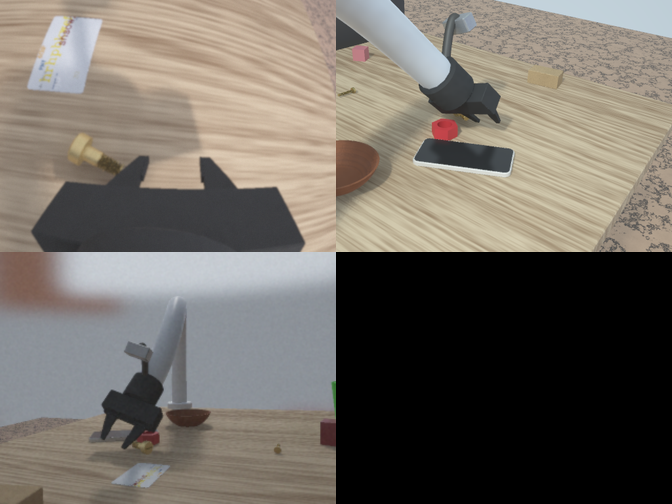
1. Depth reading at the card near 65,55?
6.9 inches
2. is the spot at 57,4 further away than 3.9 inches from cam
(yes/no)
yes
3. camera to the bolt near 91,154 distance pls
5.6 inches
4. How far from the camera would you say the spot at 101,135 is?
6.5 inches
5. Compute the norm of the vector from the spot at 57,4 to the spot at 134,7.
3.5 inches
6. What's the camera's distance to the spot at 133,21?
8.1 inches
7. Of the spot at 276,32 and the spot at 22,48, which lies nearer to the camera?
the spot at 22,48
